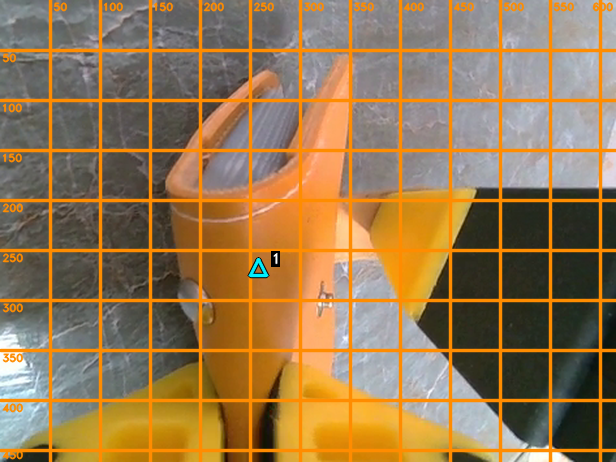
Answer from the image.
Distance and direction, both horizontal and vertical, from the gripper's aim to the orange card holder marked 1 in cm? right by 0.1 centimeters; up by 3.4 centimeters
